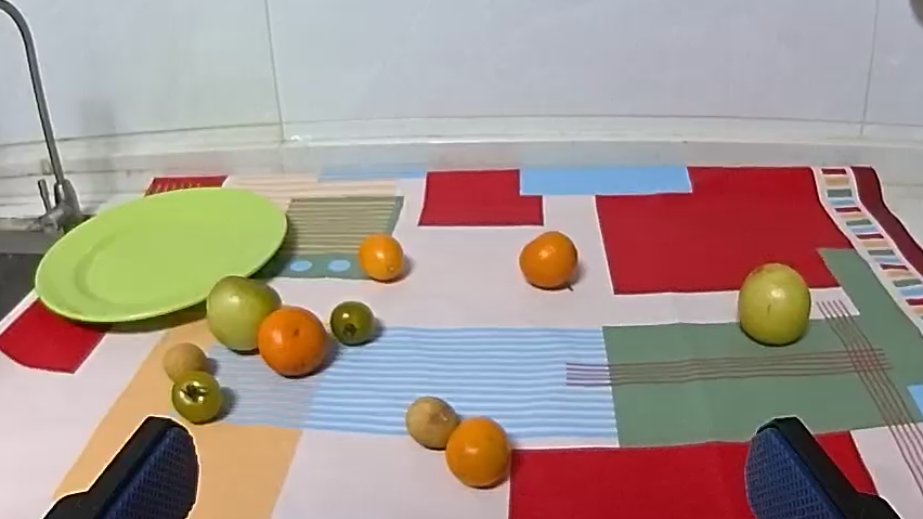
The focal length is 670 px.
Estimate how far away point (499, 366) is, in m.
0.39
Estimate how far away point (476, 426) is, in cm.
30.9
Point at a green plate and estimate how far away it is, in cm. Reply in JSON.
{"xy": [152, 256], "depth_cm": 51.9}
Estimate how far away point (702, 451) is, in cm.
31.9
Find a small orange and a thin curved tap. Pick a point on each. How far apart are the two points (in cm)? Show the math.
Small orange: at (290, 339), depth ≈ 37.4 cm
Thin curved tap: at (62, 207), depth ≈ 57.8 cm
Difference across the image ≈ 31.5 cm
Depth difference = 57.8 - 37.4 = 20.4 cm
Straight-line distance = √(difference across the image² + depth difference²) = √(31.5² + 20.4²) = 37.5 cm
